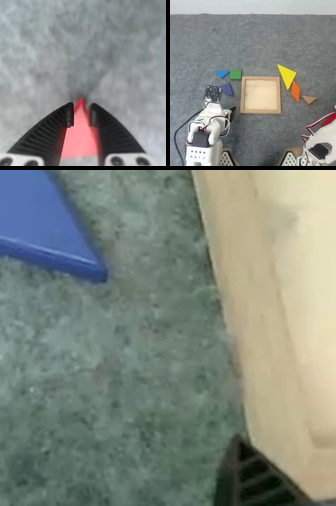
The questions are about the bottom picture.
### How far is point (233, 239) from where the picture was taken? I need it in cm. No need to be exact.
Roughly 13 cm.

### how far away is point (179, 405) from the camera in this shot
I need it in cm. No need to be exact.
It's about 12 cm away.

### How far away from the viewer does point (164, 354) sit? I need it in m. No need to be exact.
0.13 m or so.

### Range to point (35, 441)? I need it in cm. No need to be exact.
Estimated at 12 cm.

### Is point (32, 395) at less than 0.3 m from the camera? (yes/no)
yes

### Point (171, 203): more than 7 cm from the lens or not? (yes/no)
yes

